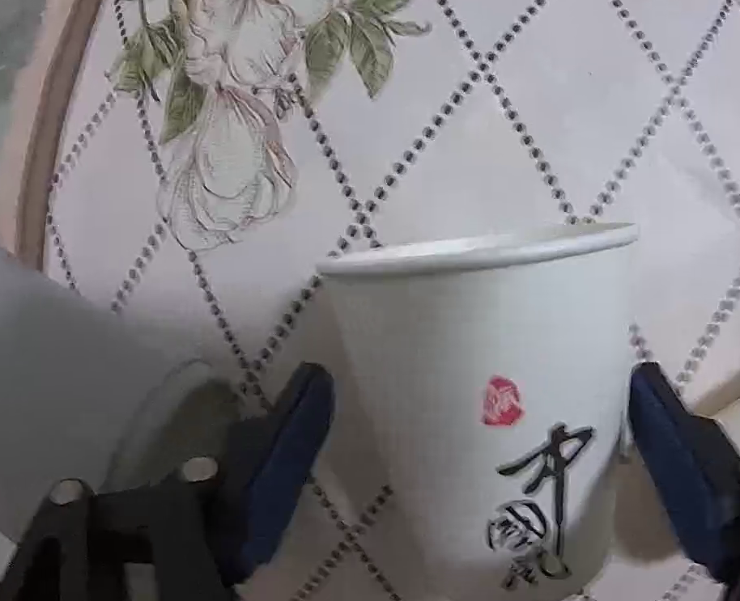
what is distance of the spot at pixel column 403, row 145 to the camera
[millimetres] About 151 millimetres from the camera.
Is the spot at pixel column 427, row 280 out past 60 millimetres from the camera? Yes
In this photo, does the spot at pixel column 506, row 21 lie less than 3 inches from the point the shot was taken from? No
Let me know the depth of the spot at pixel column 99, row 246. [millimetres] I'd say 168 millimetres.
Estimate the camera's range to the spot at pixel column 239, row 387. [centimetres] 16.1 centimetres.
